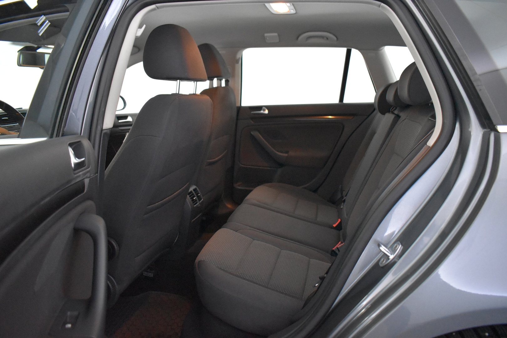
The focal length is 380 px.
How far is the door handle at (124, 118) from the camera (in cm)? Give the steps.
Edge pixels: (116, 119), (131, 118)
True size: about 10.4 cm
Size in pixels = sqrt((131 - 116)^2 + (119 - 118)^2) = 15 px
Distance = focal length * true size / size in pixels = 380 * 10.4 / 15 = 263.5 cm
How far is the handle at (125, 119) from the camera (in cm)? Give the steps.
Edge pixels: (116, 119), (132, 118)
True size: about 10.8 cm
Size in pixels = sqrt((132 - 116)^2 + (119 - 118)^2) = 16 px
Distance = focal length * true size / size in pixels = 380 * 10.8 / 16 = 256.5 cm
